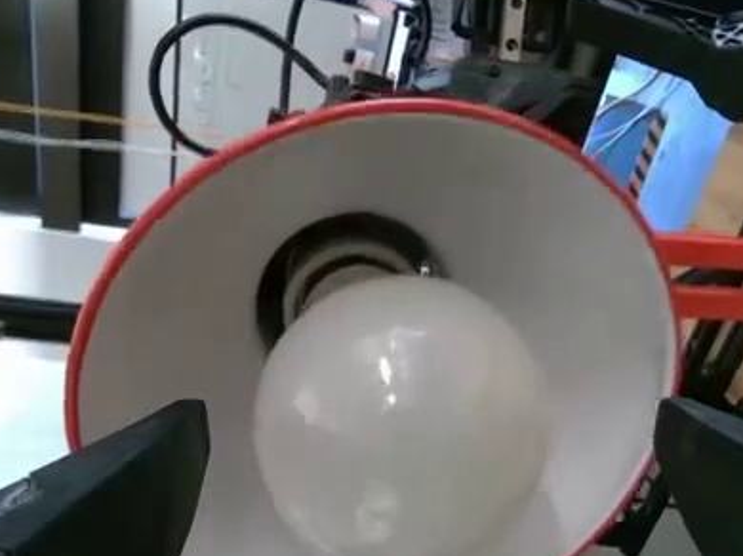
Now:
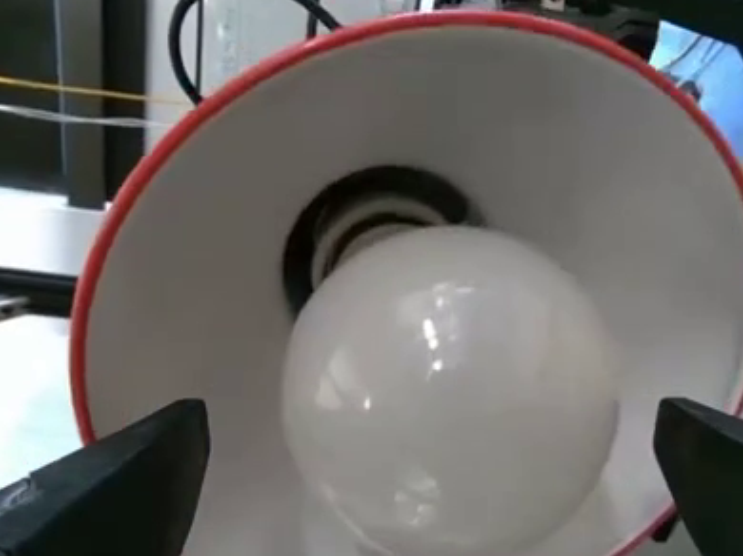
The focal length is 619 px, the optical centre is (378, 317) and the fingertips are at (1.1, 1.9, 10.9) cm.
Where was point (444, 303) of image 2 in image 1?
[397, 346]
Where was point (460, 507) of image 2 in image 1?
[415, 522]
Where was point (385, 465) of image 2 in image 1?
[347, 486]
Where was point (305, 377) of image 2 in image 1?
[279, 399]
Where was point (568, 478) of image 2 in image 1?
[507, 497]
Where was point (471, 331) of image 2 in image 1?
[422, 370]
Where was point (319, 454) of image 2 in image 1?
[288, 475]
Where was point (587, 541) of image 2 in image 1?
[539, 549]
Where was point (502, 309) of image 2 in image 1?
[449, 351]
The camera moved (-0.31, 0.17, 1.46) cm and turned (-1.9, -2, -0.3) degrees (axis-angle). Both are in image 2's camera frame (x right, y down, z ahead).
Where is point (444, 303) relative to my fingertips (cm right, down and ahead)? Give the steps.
In image 1: (397, 346)
Lens distortion: small
With the camera's turn undone = (397, 346) rotated by (1.9, 2, 0.3) degrees = (419, 326)
Shift in x = 419 - 444 = -25 px
Pixels from centre = 419 - 378 = 41 px
Depth = (focal length × move right - pixels from centre × move ahead) / shift = (619 × (-0.31) - 41 × 1.46) / (-25) = (-191.89 - 59.86) / (-25) = -251.75 / (-25) = 10.1 cm
Right of the camera = (x - centre x) × depth / focal length = (444 - 378) × 10.1 / 619 = 1.1 cm
Down from the camera = (y - centre y) × depth / focal length = (303 - 317) × 10.1 / 619 = -0.2 cm
From the fingertips = (right, down, depth) - fingertips = (1.1, -0.2, 10.1) - (1.1, 1.9, 10.9) = (0.0, -2.1, -0.8) cm
Between the fingers? no
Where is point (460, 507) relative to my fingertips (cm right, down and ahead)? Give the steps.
In image 1: (415, 522)
Lens distortion: small
With the camera's turn undone = (415, 522) rotated by (1.9, 2, 0.3) degrees = (435, 500)
Shift in x = 435 - 460 = -25 px
Pixels from centre = 435 - 378 = 57 px
Depth = (focal length × move right - pixels from centre × move ahead) / shift = (619 × (-0.31) - 57 × 1.46) / (-25) = (-191.89 - 83.22) / (-25) = -275.11 / (-25) = 11.0 cm
Right of the camera = (x - centre x) × depth / focal length = (460 - 378) × 11.0 / 619 = 1.5 cm
Down from the camera = (y - centre y) × depth / focal length = (507 - 317) × 11.0 / 619 = 3.4 cm
From the fingertips = (right, down, depth) - fingertips = (1.5, 3.4, 11.0) - (1.1, 1.9, 10.9) = (0.4, 1.5, 0.1) cm
Between the fingers? maybe
